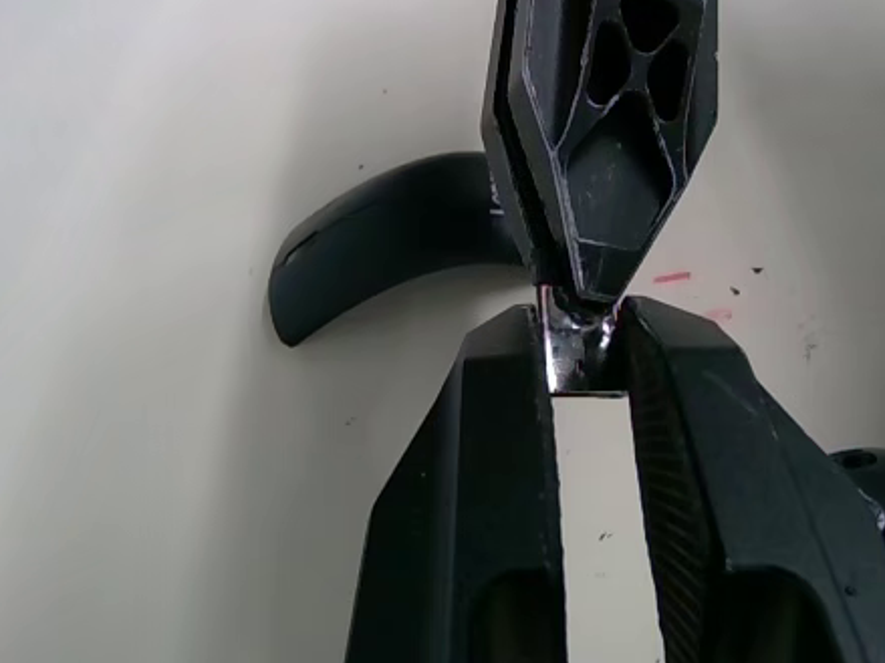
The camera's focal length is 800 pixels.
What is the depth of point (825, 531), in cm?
6.2
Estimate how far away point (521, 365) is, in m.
0.079
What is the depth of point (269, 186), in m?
0.335
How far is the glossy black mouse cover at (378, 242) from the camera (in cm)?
26.2
